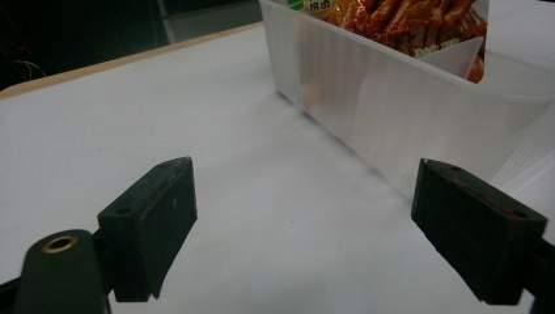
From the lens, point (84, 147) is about 0.26 m away.
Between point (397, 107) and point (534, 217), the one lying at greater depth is point (397, 107).
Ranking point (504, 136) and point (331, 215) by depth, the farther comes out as point (331, 215).
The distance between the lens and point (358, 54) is 0.18 m.
